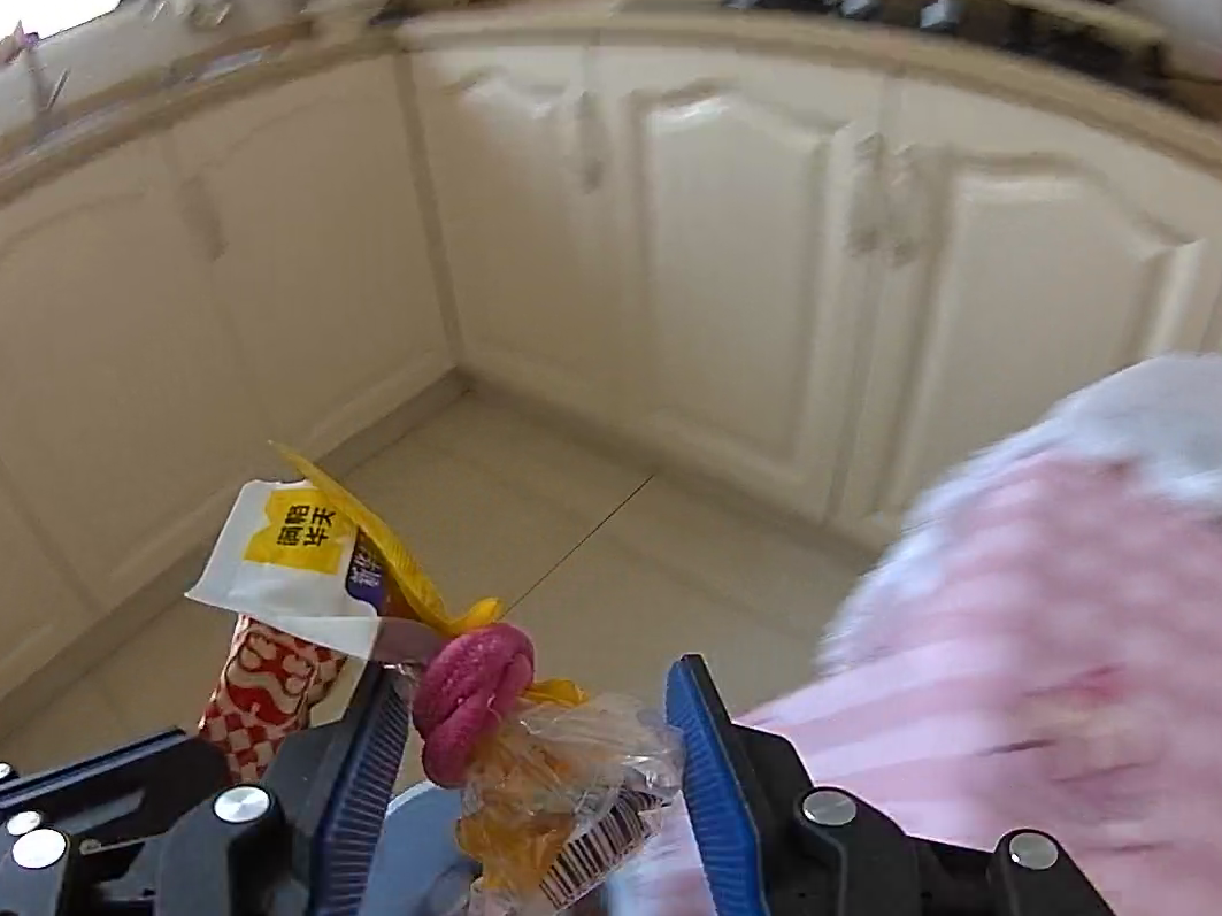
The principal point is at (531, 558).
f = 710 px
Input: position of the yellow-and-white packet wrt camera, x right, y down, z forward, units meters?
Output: (-0.040, 0.008, 0.115)
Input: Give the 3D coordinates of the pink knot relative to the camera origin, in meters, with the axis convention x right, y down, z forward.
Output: (-0.010, 0.029, 0.102)
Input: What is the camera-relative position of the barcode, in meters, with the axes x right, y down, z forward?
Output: (0.009, 0.054, 0.099)
